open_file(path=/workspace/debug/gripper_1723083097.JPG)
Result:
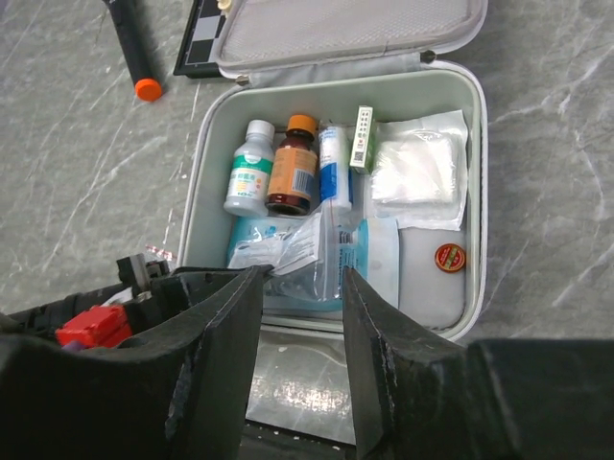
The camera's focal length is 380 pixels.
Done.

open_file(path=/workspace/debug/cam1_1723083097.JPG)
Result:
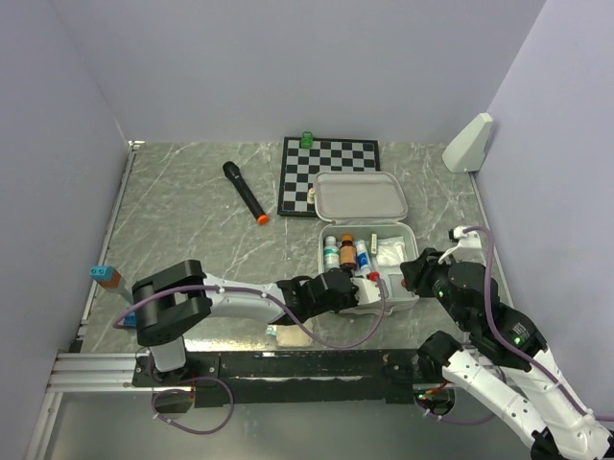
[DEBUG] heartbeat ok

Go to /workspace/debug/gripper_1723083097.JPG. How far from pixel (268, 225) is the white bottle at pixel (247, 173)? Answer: roughly 2.2 inches
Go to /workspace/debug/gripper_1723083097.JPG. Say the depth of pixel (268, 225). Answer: Pixel (268, 225) sits about 15.1 inches away.
